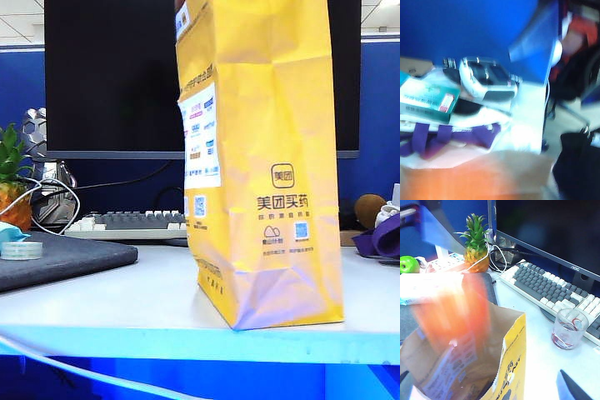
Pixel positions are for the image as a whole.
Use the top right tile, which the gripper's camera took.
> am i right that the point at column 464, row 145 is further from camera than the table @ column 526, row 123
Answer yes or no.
no
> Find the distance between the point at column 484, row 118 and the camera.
Estimated at 58.5 cm.
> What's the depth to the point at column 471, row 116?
57.6 cm from the camera.
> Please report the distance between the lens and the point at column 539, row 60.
Roughly 75.9 cm from the viewpoint.
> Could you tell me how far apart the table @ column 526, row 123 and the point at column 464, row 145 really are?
Around 19.5 cm.
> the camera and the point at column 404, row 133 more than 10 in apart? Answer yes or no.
yes
